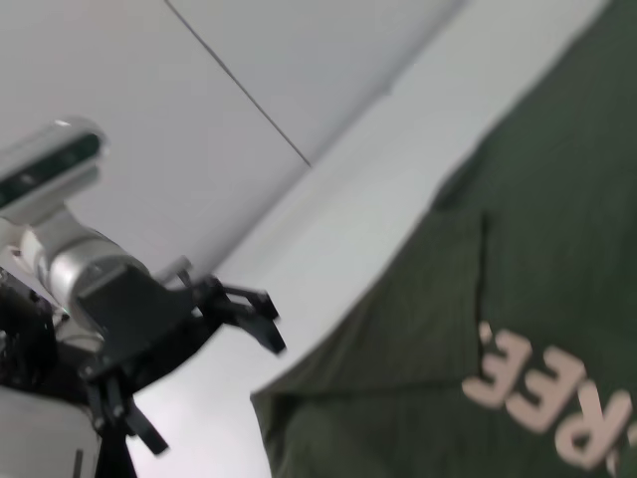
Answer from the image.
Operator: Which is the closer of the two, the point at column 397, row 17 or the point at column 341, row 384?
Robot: the point at column 341, row 384
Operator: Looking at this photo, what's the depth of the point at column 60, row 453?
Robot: 181.5 cm
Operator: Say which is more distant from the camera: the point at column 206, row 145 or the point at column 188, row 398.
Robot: the point at column 206, row 145
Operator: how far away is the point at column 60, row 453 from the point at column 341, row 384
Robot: 159.7 cm
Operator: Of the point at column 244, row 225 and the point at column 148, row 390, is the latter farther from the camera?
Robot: nope
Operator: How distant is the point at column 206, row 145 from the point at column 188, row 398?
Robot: 35.5 cm
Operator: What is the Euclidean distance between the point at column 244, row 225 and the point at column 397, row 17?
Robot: 39.7 cm
